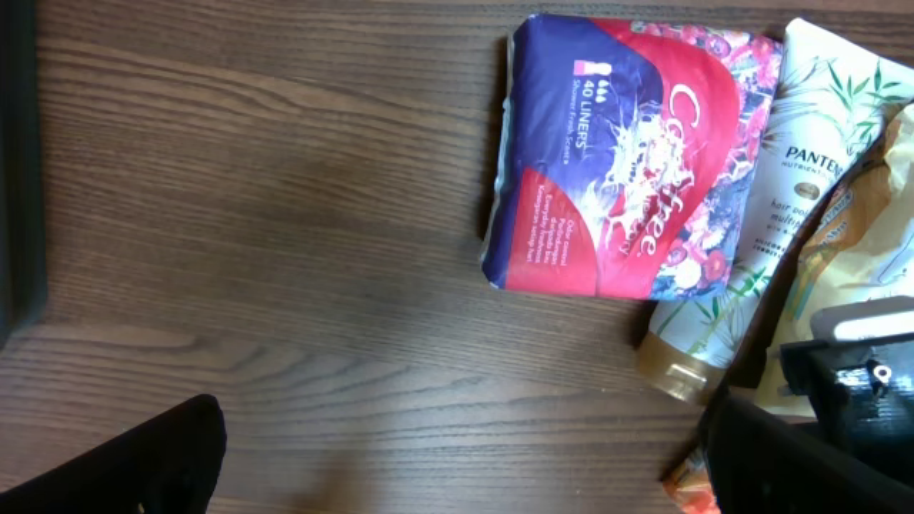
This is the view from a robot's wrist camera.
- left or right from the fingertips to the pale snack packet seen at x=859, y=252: right
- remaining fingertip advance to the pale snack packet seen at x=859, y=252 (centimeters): 16.2
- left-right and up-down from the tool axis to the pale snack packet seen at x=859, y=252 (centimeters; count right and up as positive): (22.5, -3.8)
